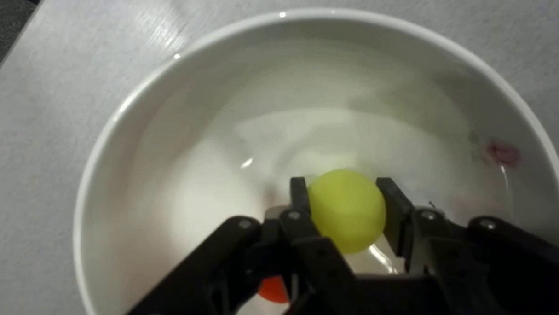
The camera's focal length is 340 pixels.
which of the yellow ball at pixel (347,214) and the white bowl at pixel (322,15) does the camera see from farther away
The yellow ball.

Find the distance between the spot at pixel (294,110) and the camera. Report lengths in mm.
Around 164 mm.

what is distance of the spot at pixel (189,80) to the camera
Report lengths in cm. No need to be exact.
Around 13 cm.

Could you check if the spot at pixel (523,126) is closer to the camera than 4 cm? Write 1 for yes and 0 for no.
0

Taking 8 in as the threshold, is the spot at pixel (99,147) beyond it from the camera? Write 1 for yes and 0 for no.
0

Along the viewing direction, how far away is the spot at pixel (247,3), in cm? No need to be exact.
Around 17 cm.

